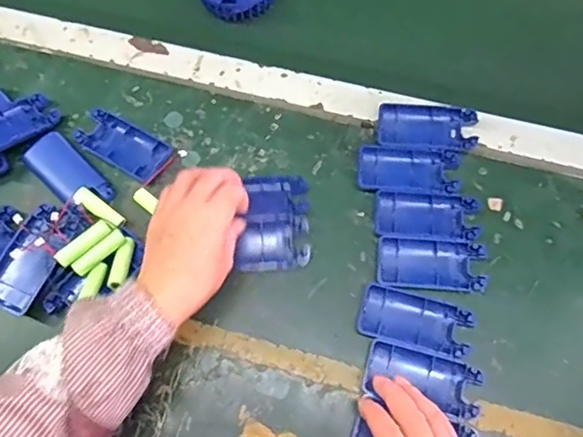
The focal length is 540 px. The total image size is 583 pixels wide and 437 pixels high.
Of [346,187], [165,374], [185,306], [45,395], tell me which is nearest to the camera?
[45,395]

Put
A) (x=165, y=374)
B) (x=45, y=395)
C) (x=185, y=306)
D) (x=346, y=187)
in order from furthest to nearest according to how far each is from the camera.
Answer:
(x=346, y=187) > (x=165, y=374) > (x=185, y=306) > (x=45, y=395)

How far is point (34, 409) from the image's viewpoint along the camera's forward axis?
0.37m

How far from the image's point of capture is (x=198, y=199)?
42.8 centimetres

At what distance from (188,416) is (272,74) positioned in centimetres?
33.7

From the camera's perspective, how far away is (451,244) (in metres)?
0.48

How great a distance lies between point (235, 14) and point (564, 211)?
39.7 cm

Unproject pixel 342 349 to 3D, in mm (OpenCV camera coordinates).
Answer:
(44, 113, 464)

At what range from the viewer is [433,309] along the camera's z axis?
0.46 metres

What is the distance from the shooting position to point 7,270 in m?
0.47

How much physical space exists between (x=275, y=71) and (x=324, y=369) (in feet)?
0.99

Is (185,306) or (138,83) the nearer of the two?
(185,306)

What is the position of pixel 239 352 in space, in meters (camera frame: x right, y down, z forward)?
(-0.044, 0.114, 0.462)

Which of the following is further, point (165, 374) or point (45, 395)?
point (165, 374)

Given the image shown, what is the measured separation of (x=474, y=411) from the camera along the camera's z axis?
1.404 ft

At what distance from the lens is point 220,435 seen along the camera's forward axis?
44.1cm

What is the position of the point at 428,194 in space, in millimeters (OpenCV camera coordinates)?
(128, -22, 495)

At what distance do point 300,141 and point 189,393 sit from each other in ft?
0.83

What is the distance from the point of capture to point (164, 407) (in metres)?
0.45

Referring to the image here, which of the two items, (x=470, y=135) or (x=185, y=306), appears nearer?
(x=185, y=306)

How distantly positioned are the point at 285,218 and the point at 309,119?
0.377 feet

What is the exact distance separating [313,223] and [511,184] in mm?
194

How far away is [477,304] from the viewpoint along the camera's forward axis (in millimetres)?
466
